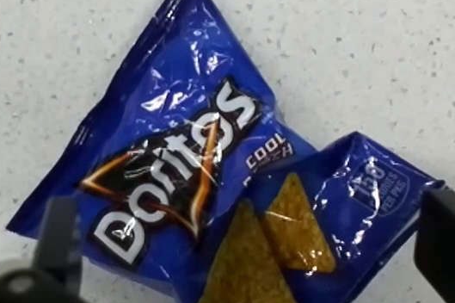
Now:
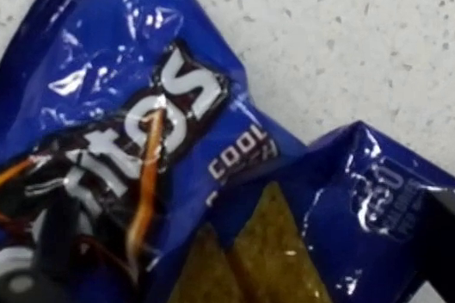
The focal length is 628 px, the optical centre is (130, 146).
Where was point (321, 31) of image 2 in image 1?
[338, 64]
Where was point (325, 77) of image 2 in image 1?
[341, 97]
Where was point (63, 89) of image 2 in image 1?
[150, 107]
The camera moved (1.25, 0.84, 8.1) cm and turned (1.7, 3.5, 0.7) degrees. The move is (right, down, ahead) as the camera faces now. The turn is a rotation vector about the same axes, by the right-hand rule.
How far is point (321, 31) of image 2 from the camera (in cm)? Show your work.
Same point in image 1: (338, 64)
Lens distortion: small
Without the rotation = (338, 64) rotated by (-1.7, -3.5, -0.7) degrees = (295, 82)
Shift in y = 82 − 31 = 51 px
Pixels from centre = 82 − 146 = -64 px
Depth = (focal length × move down − pixels from centre × move ahead) ÷ shift = (628 × 0.84 − (-64) × 8.1) ÷ 51 = (527.52 − (-518.4)) ÷ 51 = 1045.92 ÷ 51 = 20.5 cm
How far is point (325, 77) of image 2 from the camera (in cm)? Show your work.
Same point in image 1: (341, 97)
Lens distortion: small
Without the rotation = (341, 97) rotated by (-1.7, -3.5, -0.7) degrees = (298, 114)
Shift in y = 114 − 77 = 37 px
Pixels from centre = 114 − 146 = -32 px
Depth = (focal length × move down − pixels from centre × move ahead) ÷ shift = (628 × 0.84 − (-32) × 8.1) ÷ 37 = (527.52 − (-259.2)) ÷ 37 = 786.72 ÷ 37 = 21.3 cm
